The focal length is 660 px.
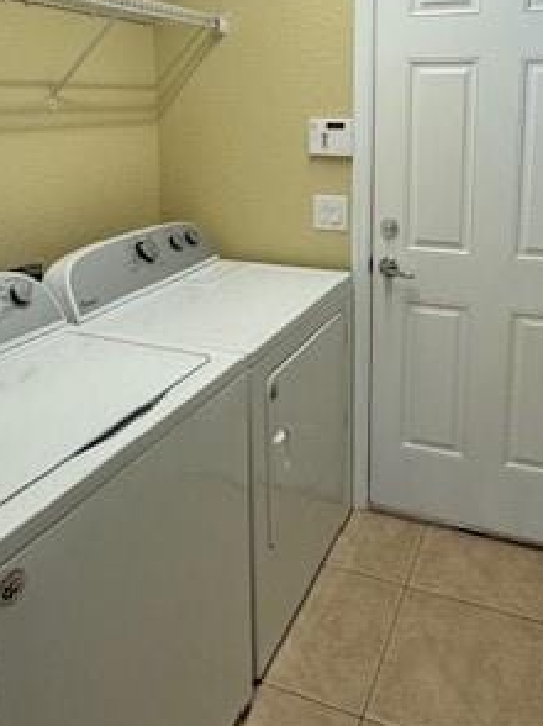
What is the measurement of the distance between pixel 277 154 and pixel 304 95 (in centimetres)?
23

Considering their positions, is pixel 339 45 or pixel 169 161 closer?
pixel 339 45

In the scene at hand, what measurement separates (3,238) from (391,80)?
4.11 ft

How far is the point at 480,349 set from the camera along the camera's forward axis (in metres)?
2.19

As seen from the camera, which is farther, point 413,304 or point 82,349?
point 413,304

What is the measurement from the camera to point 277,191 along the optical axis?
227 centimetres

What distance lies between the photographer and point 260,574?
6.04 ft

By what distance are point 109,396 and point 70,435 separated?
148 millimetres

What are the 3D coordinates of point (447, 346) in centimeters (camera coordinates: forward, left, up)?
(223, -60, 7)

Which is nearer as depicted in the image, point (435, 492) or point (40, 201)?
point (40, 201)

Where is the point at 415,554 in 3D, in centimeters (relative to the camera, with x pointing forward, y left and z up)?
(239, -50, -61)

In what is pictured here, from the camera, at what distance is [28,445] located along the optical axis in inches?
47.4

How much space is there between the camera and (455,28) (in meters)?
1.80

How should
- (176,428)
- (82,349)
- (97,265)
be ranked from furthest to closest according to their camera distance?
1. (97,265)
2. (82,349)
3. (176,428)

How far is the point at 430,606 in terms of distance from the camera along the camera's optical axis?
2173 millimetres

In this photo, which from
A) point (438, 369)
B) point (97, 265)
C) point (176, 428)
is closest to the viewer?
point (176, 428)

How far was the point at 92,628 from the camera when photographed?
1223 millimetres

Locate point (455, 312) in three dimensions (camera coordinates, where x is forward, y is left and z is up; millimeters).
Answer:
(2176, -618, 179)

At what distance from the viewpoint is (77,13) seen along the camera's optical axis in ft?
6.27

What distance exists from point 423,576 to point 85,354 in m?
1.34

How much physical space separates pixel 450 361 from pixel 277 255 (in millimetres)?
709

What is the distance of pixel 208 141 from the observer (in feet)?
7.57

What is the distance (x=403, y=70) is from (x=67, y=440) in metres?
1.47
